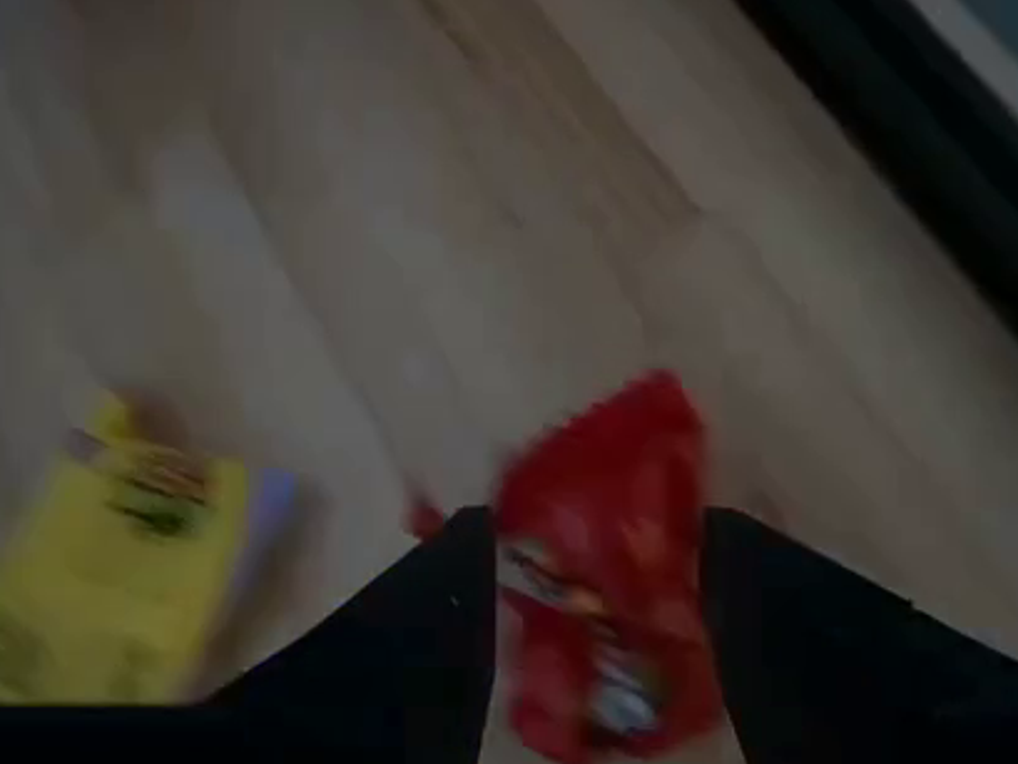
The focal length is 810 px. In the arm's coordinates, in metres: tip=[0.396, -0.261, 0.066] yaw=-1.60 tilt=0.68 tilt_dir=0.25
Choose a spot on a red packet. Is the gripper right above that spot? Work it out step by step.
Red packet: at (598, 583)
Going straight down, the gripper lands at: (633, 564)
Offset right in the picture ≈ -0.006 m
Offset up in the picture ≈ -0.003 m
Picture right, in the arm's axes = (cos(yaw), sin(yaw)) = (cos(-1.60), sin(-1.60)) = (-0.029, -1.000)
Picture up, in the arm's axes = (-sin(yaw), cos(yaw)) = (1.000, -0.029)
Move = offset right * picture right + offset up * picture up = -0.006 * (-0.029, -1.000) + (-0.003) * (1.000, -0.029) = (-0.003, 0.006) m
New position = tip + move = (0.396, -0.261) + (-0.003, 0.006) = (0.393, -0.255) m
Distance to move = sqrt((-0.003)^2 + 0.006^2) = 0.007 m
Lined up (within 0.02 m)? 0.007 < 0.02, so yes
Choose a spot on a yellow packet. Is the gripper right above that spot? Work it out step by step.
Yellow packet: at (128, 561)
Going straight down, the gripper lands at: (633, 564)
Offset right in the picture ≈ -0.116 m
Offset up in the picture ≈ 0.005 m
Picture right, in the arm's axes = (cos(yaw), sin(yaw)) = (cos(-1.60), sin(-1.60)) = (-0.029, -1.000)
Picture up, in the arm's axes = (-sin(yaw), cos(yaw)) = (1.000, -0.029)
Move = offset right * picture right + offset up * picture up = -0.116 * (-0.029, -1.000) + 0.005 * (1.000, -0.029) = (0.008, 0.116) m
New position = tip + move = (0.396, -0.261) + (0.008, 0.116) = (0.404, -0.145) m
Distance to move = sqrt(0.008^2 + 0.116^2) = 0.116 m
Lined up (within 0.02 m)? 0.116 >= 0.02, so no
